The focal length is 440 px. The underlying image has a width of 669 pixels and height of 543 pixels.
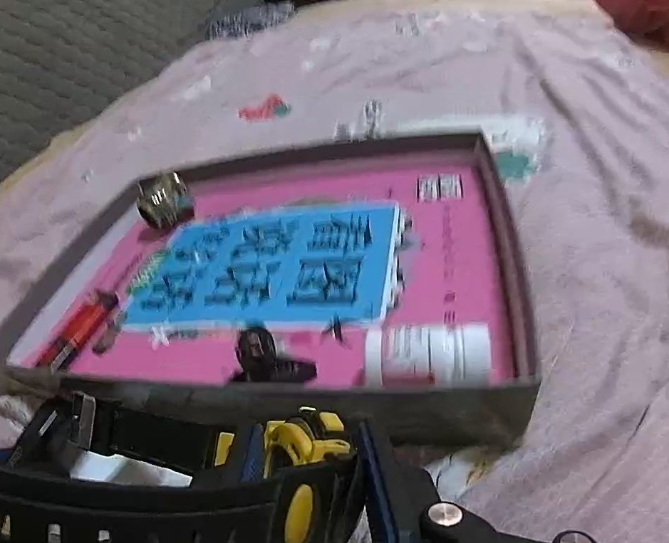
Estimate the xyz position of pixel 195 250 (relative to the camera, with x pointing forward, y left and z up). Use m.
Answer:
(0.294, 0.096, 0.016)

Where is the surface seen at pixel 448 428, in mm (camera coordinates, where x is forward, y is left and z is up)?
(143, -41, -54)

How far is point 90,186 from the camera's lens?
1.474ft

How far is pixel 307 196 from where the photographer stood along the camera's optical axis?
321 mm

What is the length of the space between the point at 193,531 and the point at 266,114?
1.689ft

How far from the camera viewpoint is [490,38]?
0.591 m

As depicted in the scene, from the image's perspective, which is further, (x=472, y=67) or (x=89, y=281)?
(x=472, y=67)

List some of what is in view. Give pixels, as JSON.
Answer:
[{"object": "yellow-and-black watch", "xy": [296, 462]}]

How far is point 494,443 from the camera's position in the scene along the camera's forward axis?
0.474 feet

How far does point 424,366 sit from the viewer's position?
0.149 m

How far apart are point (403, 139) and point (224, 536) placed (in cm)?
29.8

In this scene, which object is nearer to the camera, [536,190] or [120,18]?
[536,190]

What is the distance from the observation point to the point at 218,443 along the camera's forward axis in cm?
11.8

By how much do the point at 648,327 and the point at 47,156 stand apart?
2.851 feet

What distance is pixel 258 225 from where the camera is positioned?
0.302m

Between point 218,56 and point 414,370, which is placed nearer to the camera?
point 414,370

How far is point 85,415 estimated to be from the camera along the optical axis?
129 millimetres

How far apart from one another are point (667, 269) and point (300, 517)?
24.1 centimetres
